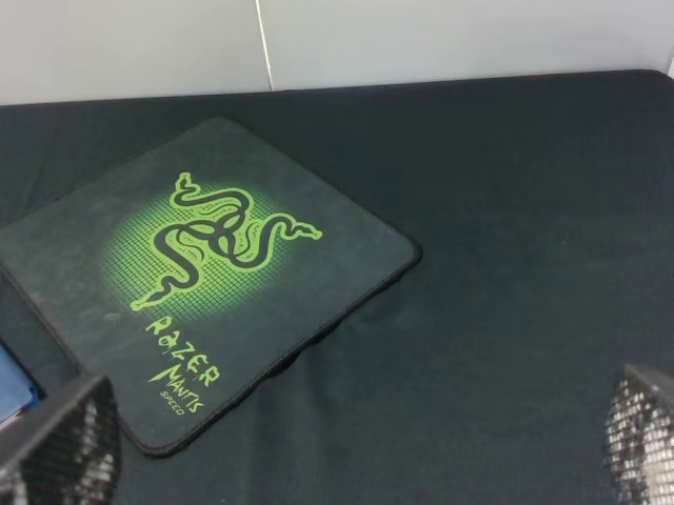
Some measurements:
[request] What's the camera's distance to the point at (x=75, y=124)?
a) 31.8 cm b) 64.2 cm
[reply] b
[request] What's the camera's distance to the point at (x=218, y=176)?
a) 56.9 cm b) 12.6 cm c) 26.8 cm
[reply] a
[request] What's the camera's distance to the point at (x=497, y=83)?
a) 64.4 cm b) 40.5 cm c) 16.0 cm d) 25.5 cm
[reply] a
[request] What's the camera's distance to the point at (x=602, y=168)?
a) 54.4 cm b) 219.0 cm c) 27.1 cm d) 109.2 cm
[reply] a
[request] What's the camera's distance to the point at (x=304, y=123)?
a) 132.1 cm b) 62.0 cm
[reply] b
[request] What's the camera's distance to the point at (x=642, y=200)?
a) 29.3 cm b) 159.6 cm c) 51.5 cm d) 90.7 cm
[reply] c
